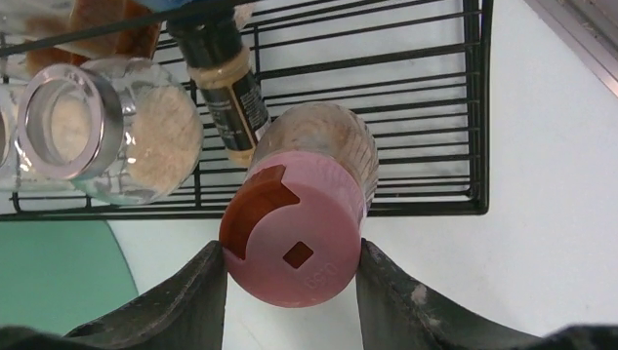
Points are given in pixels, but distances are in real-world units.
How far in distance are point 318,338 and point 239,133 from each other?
0.28 m

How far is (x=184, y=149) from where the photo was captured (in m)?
0.29

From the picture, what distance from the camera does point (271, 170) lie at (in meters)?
0.14

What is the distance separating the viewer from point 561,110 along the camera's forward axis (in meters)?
0.38

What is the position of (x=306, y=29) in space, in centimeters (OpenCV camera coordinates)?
(-0.4, -15.2, 45.0)

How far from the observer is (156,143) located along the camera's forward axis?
0.27 metres

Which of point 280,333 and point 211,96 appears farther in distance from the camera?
point 280,333

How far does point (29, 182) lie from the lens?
0.985 feet

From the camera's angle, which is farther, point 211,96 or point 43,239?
point 43,239

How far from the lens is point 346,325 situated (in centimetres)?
44.5

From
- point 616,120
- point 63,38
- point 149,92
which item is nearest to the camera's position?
point 63,38

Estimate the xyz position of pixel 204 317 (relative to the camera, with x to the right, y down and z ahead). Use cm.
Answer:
(-2.5, 3.4, 9.7)

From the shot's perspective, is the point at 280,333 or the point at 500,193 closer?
the point at 500,193

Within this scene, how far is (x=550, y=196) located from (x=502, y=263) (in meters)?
0.07

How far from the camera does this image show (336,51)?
441 mm

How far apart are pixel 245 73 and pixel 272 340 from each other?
12.94 inches

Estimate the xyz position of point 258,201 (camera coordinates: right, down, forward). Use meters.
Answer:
(-0.016, 0.008, 0.131)

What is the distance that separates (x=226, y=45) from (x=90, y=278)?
0.35m

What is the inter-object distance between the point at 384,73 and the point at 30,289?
1.338ft

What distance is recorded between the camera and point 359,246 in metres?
0.13

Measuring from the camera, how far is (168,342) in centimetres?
6.9

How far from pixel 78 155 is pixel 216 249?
16.3cm

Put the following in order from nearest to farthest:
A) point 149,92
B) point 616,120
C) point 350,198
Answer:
point 350,198 < point 149,92 < point 616,120
